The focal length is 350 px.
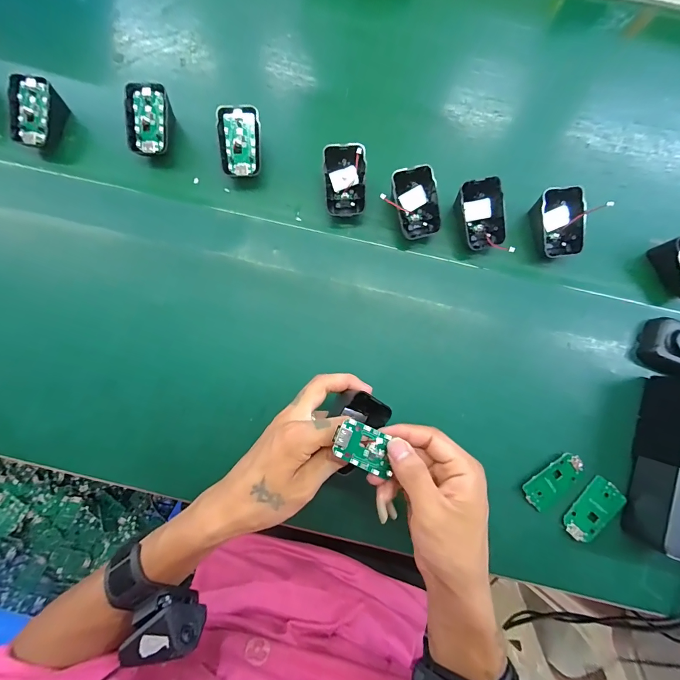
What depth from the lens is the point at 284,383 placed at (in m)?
0.362

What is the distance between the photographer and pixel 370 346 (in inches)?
14.43

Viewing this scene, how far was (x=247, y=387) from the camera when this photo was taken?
359 mm

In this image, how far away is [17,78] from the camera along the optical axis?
375 mm

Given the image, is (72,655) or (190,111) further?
(190,111)

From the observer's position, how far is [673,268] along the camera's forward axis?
0.367 metres

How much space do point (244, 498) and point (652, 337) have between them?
1.365 ft

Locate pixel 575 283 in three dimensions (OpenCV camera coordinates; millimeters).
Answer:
(255, -61, 381)

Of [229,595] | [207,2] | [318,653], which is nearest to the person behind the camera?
[318,653]

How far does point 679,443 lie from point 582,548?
131mm

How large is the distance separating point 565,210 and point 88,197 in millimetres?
519

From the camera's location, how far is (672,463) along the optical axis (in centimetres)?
31.1

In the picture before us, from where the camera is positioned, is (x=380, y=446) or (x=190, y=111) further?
(x=190, y=111)

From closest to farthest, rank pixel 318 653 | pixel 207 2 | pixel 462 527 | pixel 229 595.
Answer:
1. pixel 462 527
2. pixel 318 653
3. pixel 229 595
4. pixel 207 2

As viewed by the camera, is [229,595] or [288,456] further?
[229,595]

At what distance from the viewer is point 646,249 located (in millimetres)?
386

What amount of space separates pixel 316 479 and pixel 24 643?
251mm

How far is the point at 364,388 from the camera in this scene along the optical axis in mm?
309

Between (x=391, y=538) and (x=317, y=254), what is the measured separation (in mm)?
299

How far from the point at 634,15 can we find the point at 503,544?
0.723 m

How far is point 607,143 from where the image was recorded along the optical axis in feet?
1.379

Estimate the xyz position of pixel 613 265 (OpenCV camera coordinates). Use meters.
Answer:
(0.299, -0.082, 0.384)

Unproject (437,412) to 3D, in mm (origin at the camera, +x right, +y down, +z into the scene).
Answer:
(102, 75, 366)
